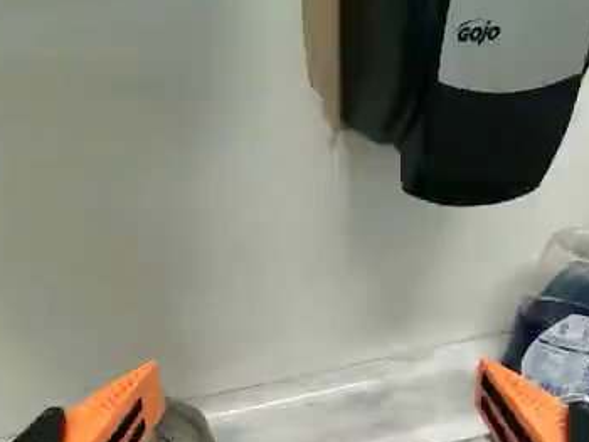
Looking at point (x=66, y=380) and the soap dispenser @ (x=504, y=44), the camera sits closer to the soap dispenser @ (x=504, y=44).
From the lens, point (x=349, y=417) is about 392 mm away.
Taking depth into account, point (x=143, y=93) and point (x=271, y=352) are 237 mm apart.
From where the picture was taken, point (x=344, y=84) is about 272 mm away.
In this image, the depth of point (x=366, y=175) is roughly 308 mm.
